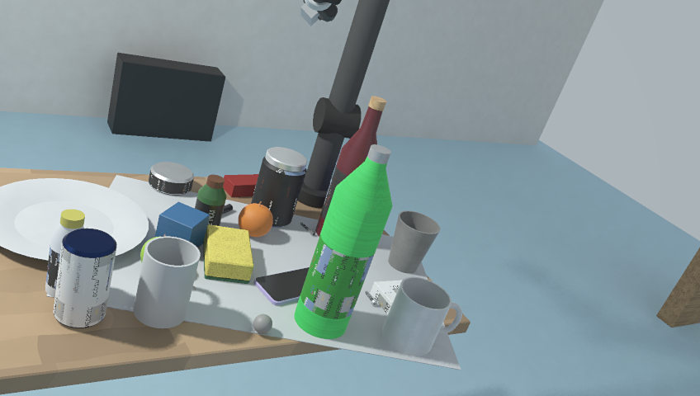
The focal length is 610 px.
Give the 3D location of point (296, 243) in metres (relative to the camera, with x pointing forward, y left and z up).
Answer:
(1.186, 0.103, -0.089)

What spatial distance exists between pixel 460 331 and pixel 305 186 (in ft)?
1.511

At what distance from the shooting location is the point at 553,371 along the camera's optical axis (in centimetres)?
265.3

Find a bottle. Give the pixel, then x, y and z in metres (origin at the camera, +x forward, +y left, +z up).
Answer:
[212,199], at (1.087, 0.244, -0.002)

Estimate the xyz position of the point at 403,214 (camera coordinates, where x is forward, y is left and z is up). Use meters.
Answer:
(1.220, -0.106, -0.032)

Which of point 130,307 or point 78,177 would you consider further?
point 78,177

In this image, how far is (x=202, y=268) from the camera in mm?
1022

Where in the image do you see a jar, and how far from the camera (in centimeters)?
[280, 183], 116.7 centimeters

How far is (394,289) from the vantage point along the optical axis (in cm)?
109.7

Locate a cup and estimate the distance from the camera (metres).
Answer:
[412,240], 1.171 metres

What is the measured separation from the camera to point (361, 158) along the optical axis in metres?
1.154

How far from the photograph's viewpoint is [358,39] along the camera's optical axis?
1.208 meters

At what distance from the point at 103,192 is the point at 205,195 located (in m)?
0.190

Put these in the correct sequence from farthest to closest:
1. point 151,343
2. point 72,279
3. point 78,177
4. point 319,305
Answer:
point 78,177
point 319,305
point 151,343
point 72,279

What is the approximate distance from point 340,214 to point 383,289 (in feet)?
0.866

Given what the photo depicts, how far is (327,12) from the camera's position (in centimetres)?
142.9

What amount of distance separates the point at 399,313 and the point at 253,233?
1.075ft

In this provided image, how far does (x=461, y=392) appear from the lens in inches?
92.25

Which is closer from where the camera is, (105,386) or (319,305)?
(319,305)

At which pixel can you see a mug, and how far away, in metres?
[416, 320], 0.956 metres

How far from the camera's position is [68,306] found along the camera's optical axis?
79.6 cm
